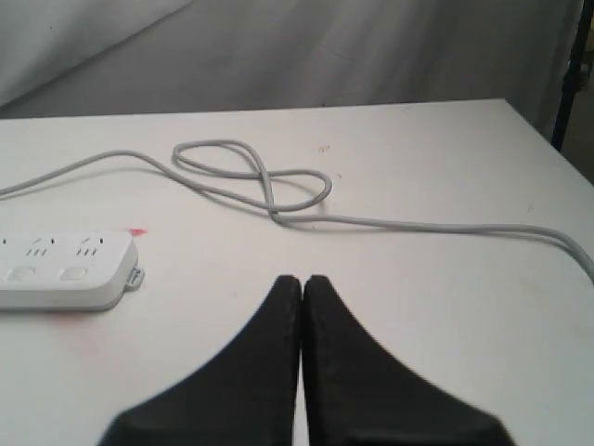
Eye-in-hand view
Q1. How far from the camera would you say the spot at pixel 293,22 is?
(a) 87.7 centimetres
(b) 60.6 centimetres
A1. a

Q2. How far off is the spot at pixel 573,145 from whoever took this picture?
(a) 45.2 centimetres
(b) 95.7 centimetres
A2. b

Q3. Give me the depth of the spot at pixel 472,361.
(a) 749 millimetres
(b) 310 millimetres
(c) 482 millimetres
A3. b

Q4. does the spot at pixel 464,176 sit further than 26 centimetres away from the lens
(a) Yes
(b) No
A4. a

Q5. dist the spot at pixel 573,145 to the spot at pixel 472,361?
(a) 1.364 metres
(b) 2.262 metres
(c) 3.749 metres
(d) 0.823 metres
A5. d

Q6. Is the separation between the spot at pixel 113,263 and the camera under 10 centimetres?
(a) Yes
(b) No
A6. b

